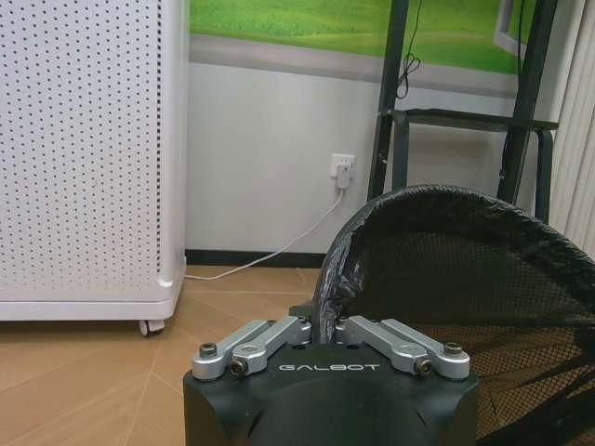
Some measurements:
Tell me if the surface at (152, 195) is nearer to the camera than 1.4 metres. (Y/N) Y.
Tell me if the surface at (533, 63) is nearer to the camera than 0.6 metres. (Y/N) N.
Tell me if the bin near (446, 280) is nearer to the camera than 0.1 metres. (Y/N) N.
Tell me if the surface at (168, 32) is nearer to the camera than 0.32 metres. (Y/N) N.
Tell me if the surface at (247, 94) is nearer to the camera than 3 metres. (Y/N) Y.
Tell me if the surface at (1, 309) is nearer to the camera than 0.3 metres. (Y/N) N.
